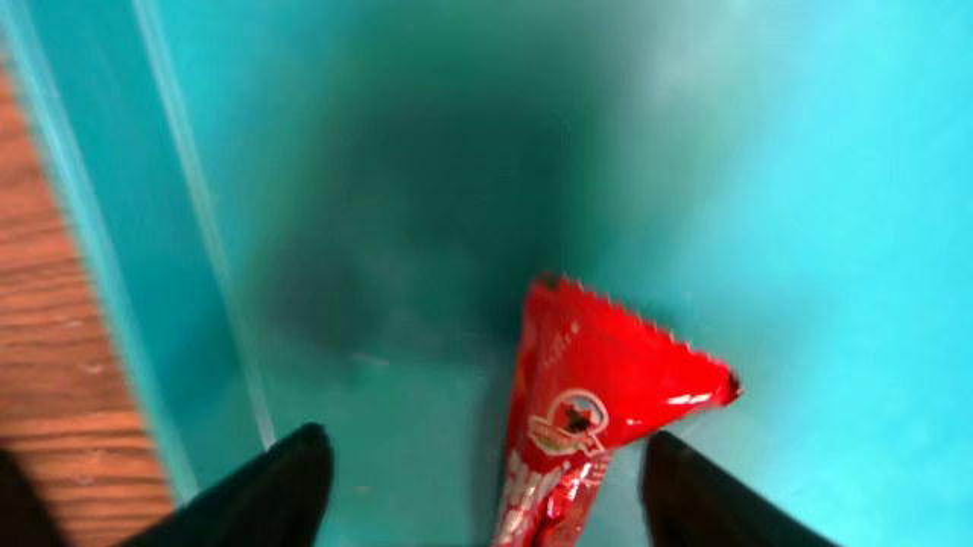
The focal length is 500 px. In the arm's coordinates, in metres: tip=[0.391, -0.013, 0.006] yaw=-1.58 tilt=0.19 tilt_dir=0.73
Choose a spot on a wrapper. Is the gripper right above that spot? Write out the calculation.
Wrapper: pixel (592, 403)
Going straight down, the gripper lands at: (492, 408)
Error right in the picture ≈ 0.019 m
Error up in the picture ≈ 0.018 m
Picture right, in the arm's axes = (cos(yaw), sin(yaw)) = (cos(-1.58), sin(-1.58)) = (-0.009, -1.000)
Picture up, in the arm's axes = (-sin(yaw), cos(yaw)) = (1.000, -0.009)
Move = error right × picture right + error up × picture up = 0.019 × (-0.009, -1.000) + 0.018 × (1.000, -0.009) = (0.018, -0.019) m
New position = tip + move = (0.391, -0.013) + (0.018, -0.019) = (0.409, -0.032) m
Length of the move = √(0.018² + (-0.019)²) = 0.026 m
Lined up (within 0.02 m)? 0.026 ≥ 0.02, so no
